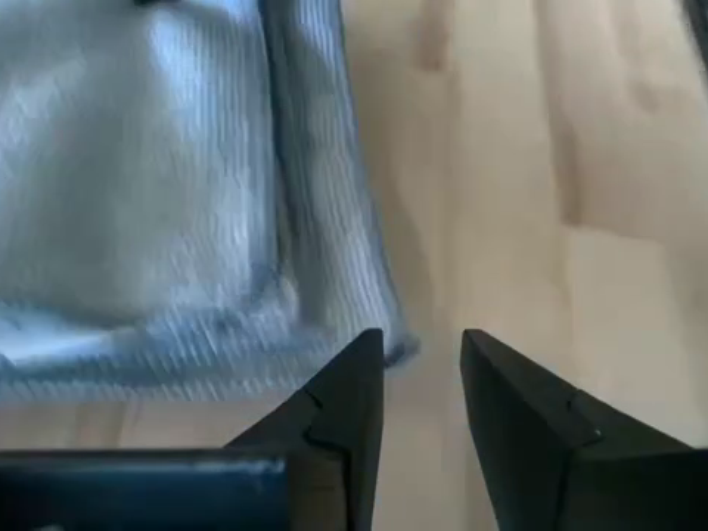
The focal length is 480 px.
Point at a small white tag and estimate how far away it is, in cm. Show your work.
Pixel: (33, 338)
Opposite edges: (26, 363), (33, 312)
Apparent size = sqrt((33 - 26)**2 + (363 - 312)**2) = 51 px
Actual size ~ 1.1 cm
Depth = focal length * actual size / apparent size = 480 * 1.1 / 51 = 10.4 cm
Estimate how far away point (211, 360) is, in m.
0.118
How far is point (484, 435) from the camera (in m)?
0.089
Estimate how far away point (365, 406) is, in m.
0.071
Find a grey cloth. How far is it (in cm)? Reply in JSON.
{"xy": [148, 257], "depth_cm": 11.9}
